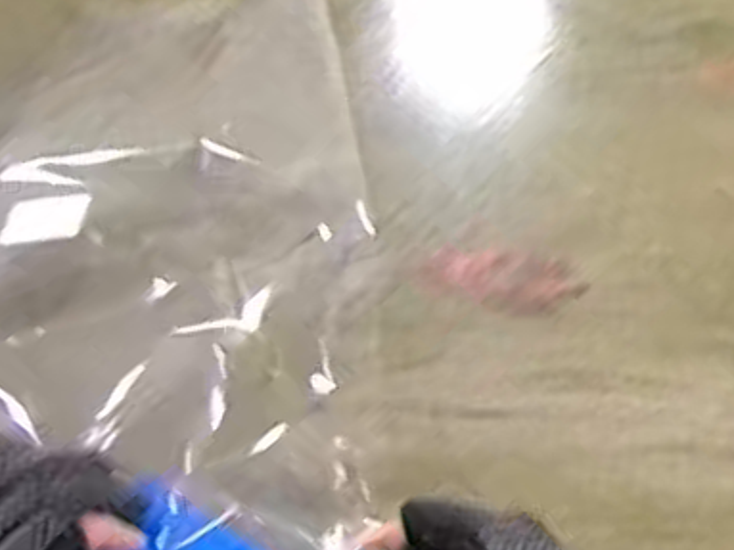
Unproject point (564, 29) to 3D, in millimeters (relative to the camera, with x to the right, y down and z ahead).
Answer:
(102, -127, 674)

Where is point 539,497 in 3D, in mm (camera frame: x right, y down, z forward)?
(74, 95, 557)

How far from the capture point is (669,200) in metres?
0.637

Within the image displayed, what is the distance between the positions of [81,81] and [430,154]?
0.172 m

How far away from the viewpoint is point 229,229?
1.988 feet

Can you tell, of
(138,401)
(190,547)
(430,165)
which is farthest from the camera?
(430,165)

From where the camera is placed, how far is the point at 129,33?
26.09 inches

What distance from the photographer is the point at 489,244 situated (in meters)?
0.621

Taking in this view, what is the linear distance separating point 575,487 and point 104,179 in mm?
259

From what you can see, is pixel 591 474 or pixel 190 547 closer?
pixel 190 547

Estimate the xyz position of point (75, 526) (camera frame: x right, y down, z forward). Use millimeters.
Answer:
(-107, 92, 487)

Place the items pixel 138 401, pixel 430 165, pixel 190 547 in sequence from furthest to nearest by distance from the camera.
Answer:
pixel 430 165 → pixel 138 401 → pixel 190 547

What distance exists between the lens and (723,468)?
1.856ft

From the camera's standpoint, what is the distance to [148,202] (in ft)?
2.011

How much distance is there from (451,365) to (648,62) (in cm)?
20.2

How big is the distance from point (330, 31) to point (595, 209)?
15.9 centimetres

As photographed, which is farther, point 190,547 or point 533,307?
point 533,307

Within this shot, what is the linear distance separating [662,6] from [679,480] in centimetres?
25.9

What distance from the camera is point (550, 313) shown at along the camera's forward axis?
1.991 ft

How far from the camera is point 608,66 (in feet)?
2.192

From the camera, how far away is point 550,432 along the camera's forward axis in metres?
0.570

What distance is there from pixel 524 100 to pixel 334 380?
0.184 metres
